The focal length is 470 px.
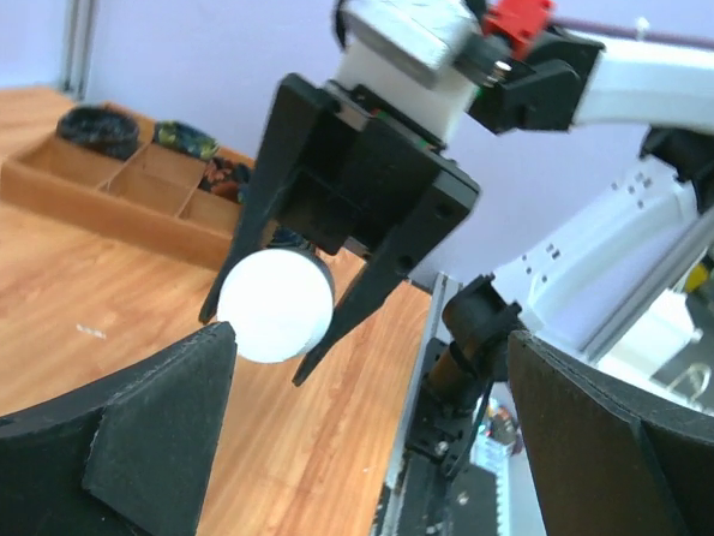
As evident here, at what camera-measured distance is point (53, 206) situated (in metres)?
0.51

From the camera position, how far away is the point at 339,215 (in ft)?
0.83

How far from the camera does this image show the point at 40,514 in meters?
0.07

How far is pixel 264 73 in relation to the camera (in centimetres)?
76.4

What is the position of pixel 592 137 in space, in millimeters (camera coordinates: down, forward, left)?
(-194, 686, -350)

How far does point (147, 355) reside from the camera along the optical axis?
425 mm

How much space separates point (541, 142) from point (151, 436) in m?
0.73

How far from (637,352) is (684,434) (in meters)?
1.91

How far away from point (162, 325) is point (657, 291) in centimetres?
71.9

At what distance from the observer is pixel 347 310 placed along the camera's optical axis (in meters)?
0.23

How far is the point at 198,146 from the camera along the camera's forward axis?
685 mm

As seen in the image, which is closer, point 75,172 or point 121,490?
point 121,490

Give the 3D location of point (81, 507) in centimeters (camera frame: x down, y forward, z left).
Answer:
(3.7, 7.3, 4.3)

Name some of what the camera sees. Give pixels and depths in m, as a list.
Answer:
- white cap (276, 308): 0.183 m

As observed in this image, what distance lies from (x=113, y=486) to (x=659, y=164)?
1.613 feet

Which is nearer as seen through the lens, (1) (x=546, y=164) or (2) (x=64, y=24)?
(1) (x=546, y=164)

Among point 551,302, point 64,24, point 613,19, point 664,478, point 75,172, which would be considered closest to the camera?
point 664,478

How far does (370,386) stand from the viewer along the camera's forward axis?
51.4cm
